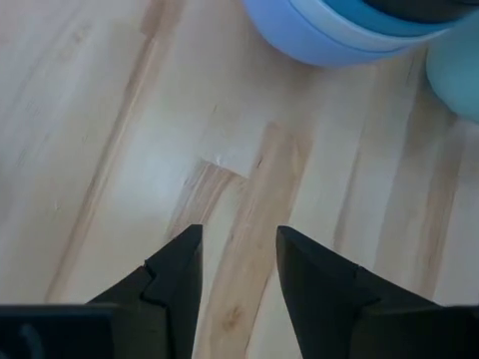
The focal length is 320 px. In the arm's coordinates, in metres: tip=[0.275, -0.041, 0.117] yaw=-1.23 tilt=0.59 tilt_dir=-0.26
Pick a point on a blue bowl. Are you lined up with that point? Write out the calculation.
Blue bowl: at (360, 18)
Spot straight below the gripper: (166, 232)
Offset right in the picture: about 0.074 m
Offset up in the picture: about 0.108 m
Picture right, in the arm's axes = (cos(yaw), sin(yaw)) = (cos(-1.23), sin(-1.23)) = (0.334, -0.942)
Picture up, in the arm's axes = (-sin(yaw), cos(yaw)) = (0.942, 0.334)
Move = offset right * picture right + offset up * picture up = 0.074 * (0.334, -0.942) + 0.108 * (0.942, 0.334) = (0.126, -0.034) m
New position = tip + move = (0.275, -0.041) + (0.126, -0.034) = (0.401, -0.075) m
Length of the move = sqrt(0.126^2 + (-0.034)^2) = 0.131 m
Lined up (within 0.02 m)? 0.131 >= 0.02, so no
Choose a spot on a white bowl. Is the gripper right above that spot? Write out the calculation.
White bowl: at (344, 31)
Spot straight below the gripper: (166, 232)
Offset right in the picture: about 0.073 m
Offset up in the picture: about 0.107 m
Picture right, in the arm's axes = (cos(yaw), sin(yaw)) = (cos(-1.23), sin(-1.23)) = (0.334, -0.942)
Picture up, in the arm's axes = (-sin(yaw), cos(yaw)) = (0.942, 0.334)
Move = offset right * picture right + offset up * picture up = 0.073 * (0.334, -0.942) + 0.107 * (0.942, 0.334) = (0.125, -0.033) m
New position = tip + move = (0.275, -0.041) + (0.125, -0.033) = (0.400, -0.074) m
Length of the move = sqrt(0.125^2 + (-0.033)^2) = 0.129 m
Lined up (within 0.02 m)? 0.129 >= 0.02, so no
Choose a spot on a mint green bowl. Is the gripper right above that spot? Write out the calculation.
Mint green bowl: at (478, 56)
Spot straight below the gripper: (166, 232)
Offset right in the picture: about 0.210 m
Offset up in the picture: about 0.126 m
Picture right, in the arm's axes = (cos(yaw), sin(yaw)) = (cos(-1.23), sin(-1.23)) = (0.334, -0.942)
Picture up, in the arm's axes = (-sin(yaw), cos(yaw)) = (0.942, 0.334)
Move = offset right * picture right + offset up * picture up = 0.210 * (0.334, -0.942) + 0.126 * (0.942, 0.334) = (0.189, -0.156) m
New position = tip + move = (0.275, -0.041) + (0.189, -0.156) = (0.464, -0.197) m
Length of the move = sqrt(0.189^2 + (-0.156)^2) = 0.245 m
Lined up (within 0.02 m)? 0.245 >= 0.02, so no
